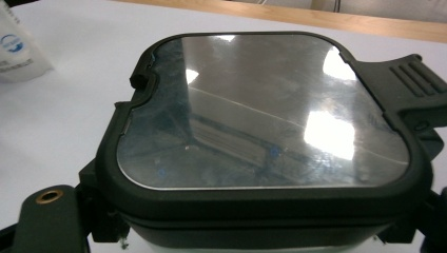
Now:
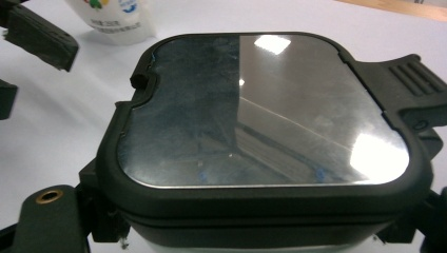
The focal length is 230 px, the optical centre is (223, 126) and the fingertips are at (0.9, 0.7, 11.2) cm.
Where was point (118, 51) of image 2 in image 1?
[16, 87]
